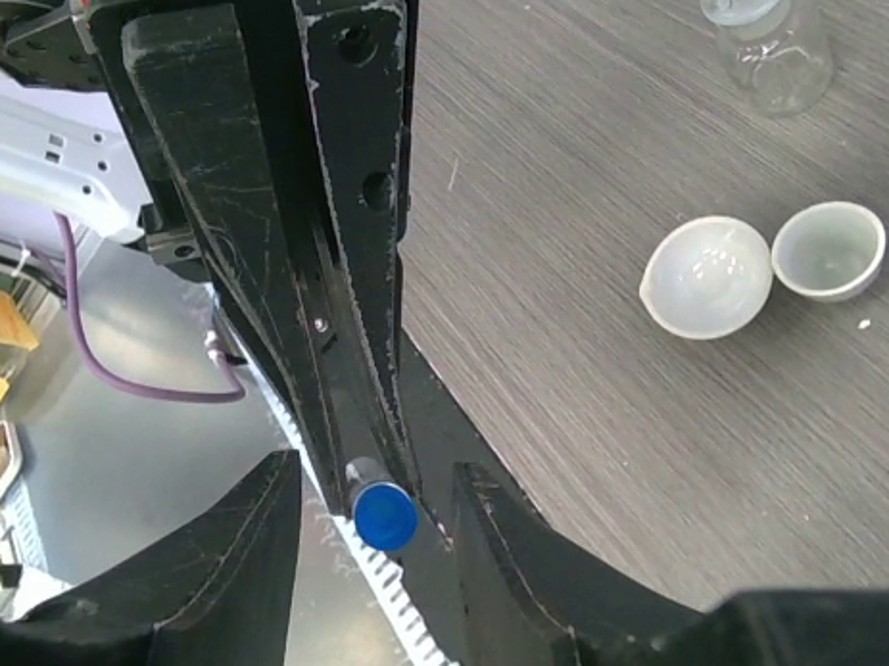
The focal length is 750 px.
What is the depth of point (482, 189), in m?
0.52
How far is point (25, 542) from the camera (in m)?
0.81
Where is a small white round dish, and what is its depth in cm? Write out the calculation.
Position in the image: (705, 285)
Edges: (662, 325), (756, 231)
Span in the image = sqrt((756 - 662)^2 + (325 - 231)^2) = 133 px
True span: about 6.4 cm
Distance from the camera = focal length * true span / span in the image = 750 * 6.4 / 133 = 36.1 cm
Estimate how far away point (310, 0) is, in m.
0.14
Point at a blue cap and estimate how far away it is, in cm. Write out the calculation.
Position in the image: (386, 515)
Edges: (385, 482), (385, 549)
Span in the image = 549 - 482 = 67 px
True span: about 1.3 cm
Distance from the camera = focal length * true span / span in the image = 750 * 1.3 / 67 = 14.6 cm
